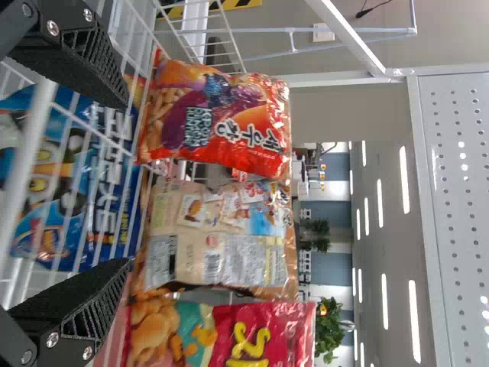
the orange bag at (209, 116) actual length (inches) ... 7
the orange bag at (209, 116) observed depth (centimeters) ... 36
